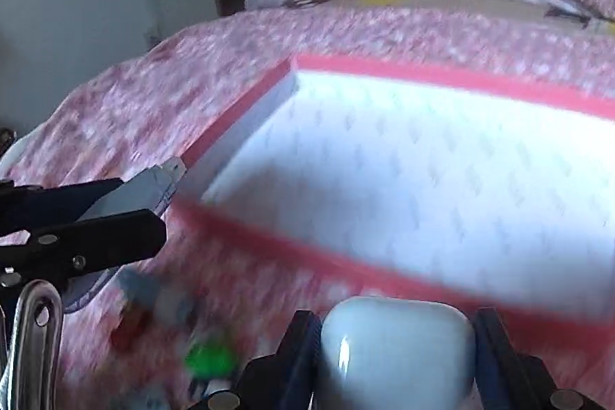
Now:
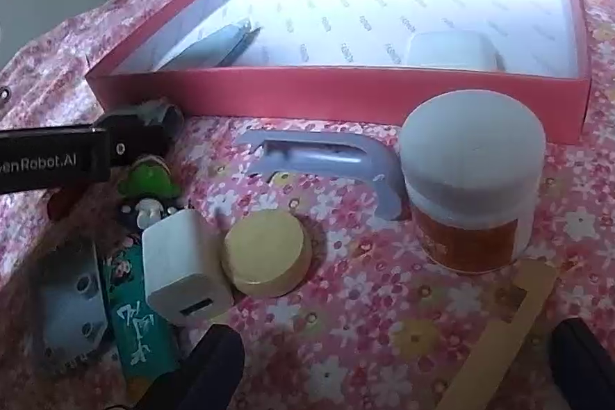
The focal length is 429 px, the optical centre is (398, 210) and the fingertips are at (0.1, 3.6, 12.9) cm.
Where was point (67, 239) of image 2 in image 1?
[136, 386]
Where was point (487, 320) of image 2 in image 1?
out of view
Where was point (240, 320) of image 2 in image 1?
out of view
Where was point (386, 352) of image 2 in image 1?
out of view
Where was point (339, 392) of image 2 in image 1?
out of view
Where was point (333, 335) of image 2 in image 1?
out of view
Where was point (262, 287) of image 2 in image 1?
out of view
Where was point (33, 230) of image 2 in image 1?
[95, 352]
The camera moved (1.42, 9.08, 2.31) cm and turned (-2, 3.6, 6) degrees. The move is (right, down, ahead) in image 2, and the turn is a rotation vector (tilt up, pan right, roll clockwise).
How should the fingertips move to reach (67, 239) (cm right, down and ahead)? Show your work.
In image 1: (136, 386)
Lens distortion: too large to triangulate
Depth ≈ 16.6 cm
Right of the camera ≈ -16.4 cm
Down from the camera ≈ 1.4 cm
From the fingertips = (right, down, depth) − fingertips = (-16.4, 1.4, 16.6) − (0.1, 3.6, 12.9) = (-16.5, -2.2, 3.7) cm
Would the fingertips close on that exact spot? no
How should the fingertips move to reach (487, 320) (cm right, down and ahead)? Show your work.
In image 1: out of view, so can't triangulate
Depth ≈ 12.4 cm
Right of the camera ≈ 2.7 cm
Down from the camera ≈ 3.3 cm
From the fingertips = (right, down, depth) − fingertips = (2.7, 3.3, 12.4) − (0.1, 3.6, 12.9) = (2.6, -0.3, -0.5) cm
Would the fingertips close on that exact spot? maybe
